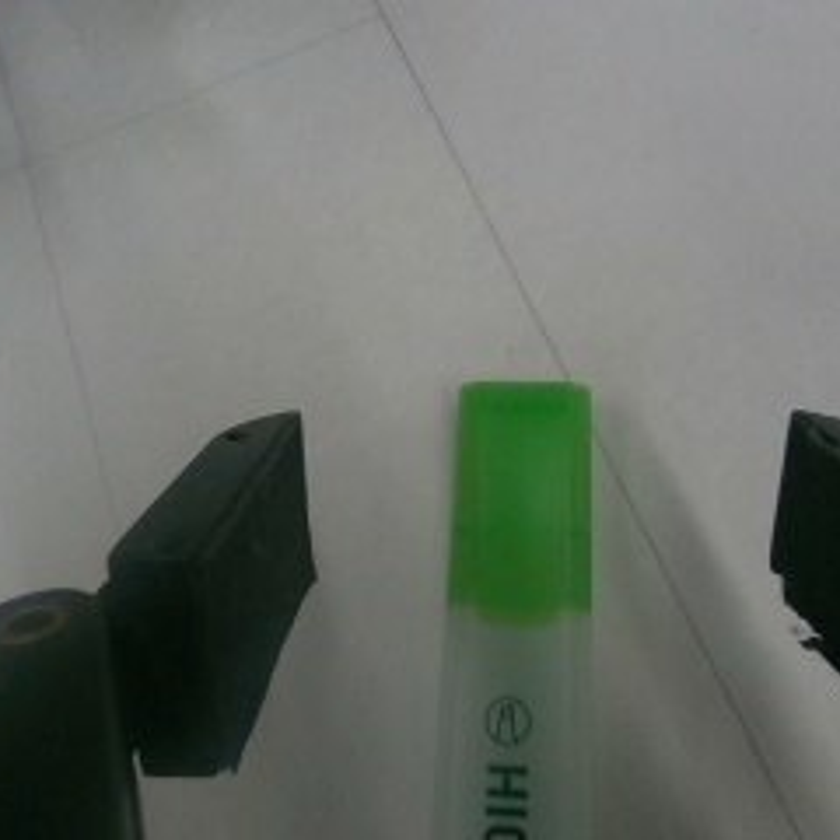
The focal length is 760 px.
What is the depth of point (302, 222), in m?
0.164
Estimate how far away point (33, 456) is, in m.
0.154
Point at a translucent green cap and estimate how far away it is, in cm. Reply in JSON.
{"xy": [519, 547], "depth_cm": 12.3}
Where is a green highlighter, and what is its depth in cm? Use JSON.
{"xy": [516, 694], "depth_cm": 11.6}
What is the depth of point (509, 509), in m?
0.125
